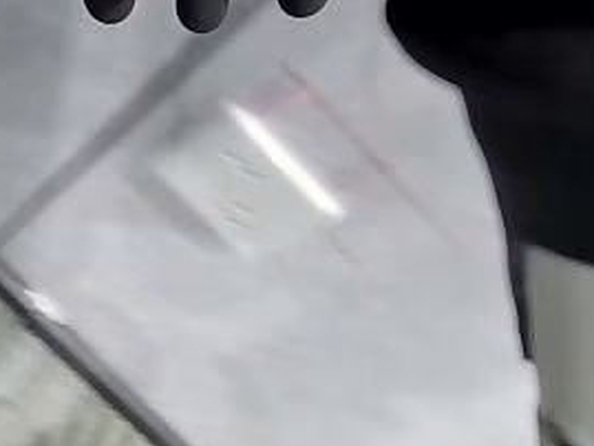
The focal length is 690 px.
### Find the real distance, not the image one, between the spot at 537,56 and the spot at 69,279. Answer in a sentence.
I'd say 649 mm.

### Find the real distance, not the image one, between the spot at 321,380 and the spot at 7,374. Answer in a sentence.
I'd say 337 mm.

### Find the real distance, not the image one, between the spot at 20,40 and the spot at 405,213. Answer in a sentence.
I'd say 286 mm.

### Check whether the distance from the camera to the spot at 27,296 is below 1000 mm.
Yes.

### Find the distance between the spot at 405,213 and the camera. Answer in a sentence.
The depth is 399 mm.

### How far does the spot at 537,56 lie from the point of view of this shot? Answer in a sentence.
I'd say 67 mm.

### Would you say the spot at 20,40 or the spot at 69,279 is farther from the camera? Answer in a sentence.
The spot at 69,279 is more distant.

